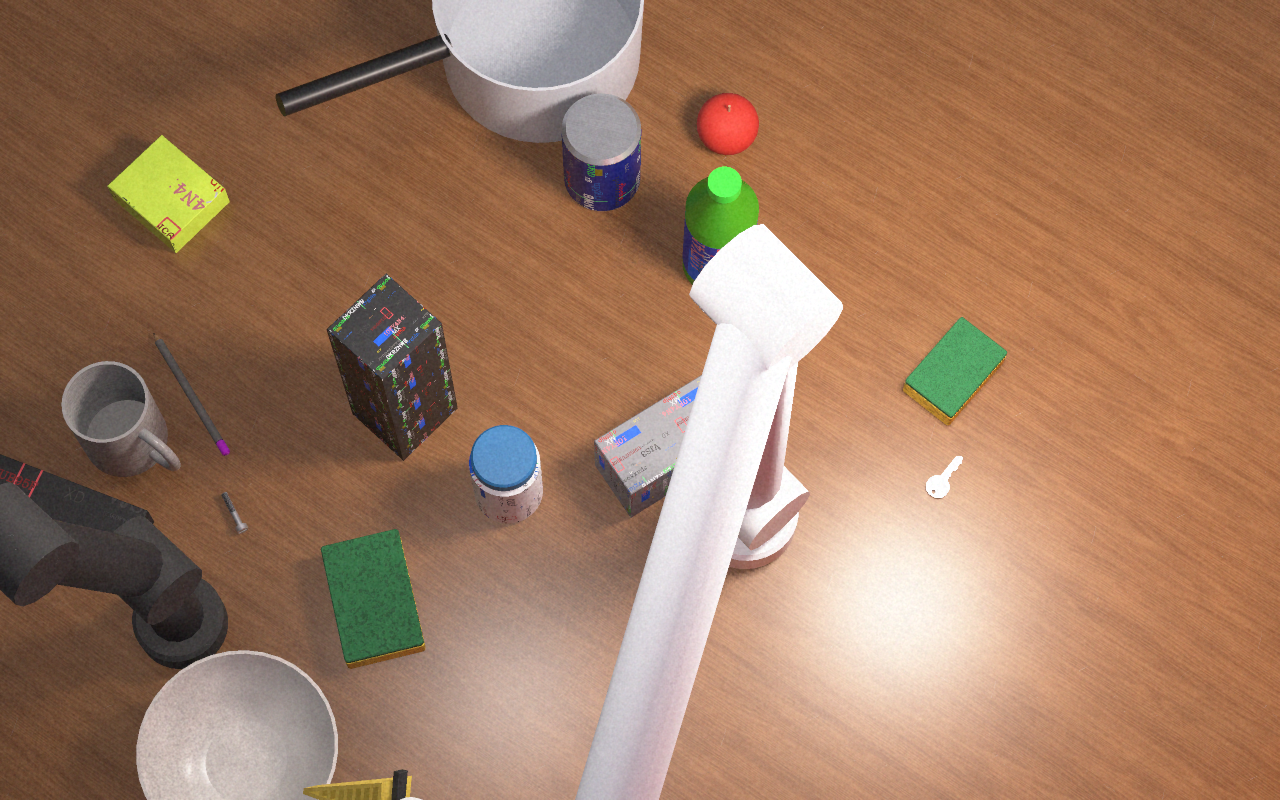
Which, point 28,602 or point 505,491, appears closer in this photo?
point 28,602

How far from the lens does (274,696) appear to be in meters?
2.156

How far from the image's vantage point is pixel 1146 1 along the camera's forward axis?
7.947 feet

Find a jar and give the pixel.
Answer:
[506,474]

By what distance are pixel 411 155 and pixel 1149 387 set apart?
73.9 centimetres

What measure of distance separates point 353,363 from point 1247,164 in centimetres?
90.2

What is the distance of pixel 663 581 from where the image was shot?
5.571 feet

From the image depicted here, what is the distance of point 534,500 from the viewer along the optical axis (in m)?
2.201

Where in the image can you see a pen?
(191, 395)

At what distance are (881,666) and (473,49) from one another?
0.728 metres

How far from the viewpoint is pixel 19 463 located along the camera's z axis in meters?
2.211

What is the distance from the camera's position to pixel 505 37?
2.399 m

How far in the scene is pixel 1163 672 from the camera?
2.187 metres

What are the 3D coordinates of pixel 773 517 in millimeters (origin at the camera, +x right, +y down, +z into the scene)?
(116, 102, 2106)

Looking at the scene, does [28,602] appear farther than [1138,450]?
No

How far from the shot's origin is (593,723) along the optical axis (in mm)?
2167

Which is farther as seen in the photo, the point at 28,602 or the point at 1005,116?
the point at 1005,116

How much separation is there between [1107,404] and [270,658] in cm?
80.7

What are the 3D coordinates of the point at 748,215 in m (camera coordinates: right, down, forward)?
(0.098, -0.166, 2.188)
